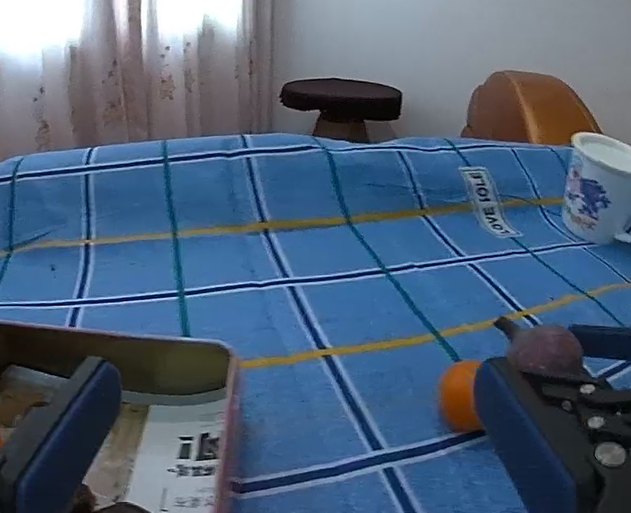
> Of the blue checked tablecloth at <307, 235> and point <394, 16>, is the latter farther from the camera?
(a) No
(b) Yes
(b)
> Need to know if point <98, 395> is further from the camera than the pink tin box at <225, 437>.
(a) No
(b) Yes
(a)
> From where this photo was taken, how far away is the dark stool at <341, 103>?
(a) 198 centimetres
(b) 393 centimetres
(a)
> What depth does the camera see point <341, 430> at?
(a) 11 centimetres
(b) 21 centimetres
(b)
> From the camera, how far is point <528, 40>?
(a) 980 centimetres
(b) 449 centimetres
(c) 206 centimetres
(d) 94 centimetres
(c)
